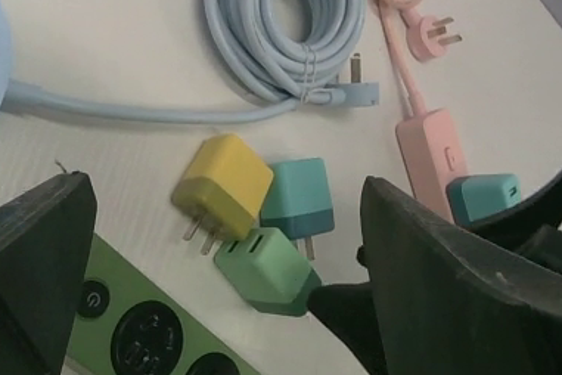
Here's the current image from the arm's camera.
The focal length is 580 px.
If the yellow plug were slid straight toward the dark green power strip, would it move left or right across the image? Left
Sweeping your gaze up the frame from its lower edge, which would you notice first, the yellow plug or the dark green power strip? The dark green power strip
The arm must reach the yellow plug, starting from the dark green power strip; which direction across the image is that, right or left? Right
